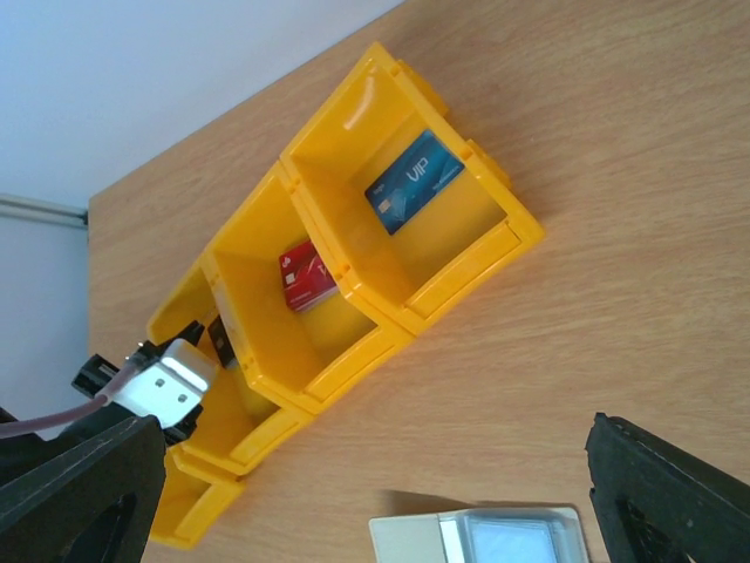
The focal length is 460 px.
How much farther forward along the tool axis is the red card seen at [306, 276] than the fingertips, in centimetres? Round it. 32 centimetres.
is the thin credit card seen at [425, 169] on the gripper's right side Yes.
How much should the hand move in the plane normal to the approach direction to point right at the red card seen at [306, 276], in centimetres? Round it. Left: 7 centimetres, then down: 12 centimetres.
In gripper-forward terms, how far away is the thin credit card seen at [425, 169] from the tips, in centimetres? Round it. 32 centimetres.
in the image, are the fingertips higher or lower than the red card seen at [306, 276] Lower.
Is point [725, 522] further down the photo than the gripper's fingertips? Yes.
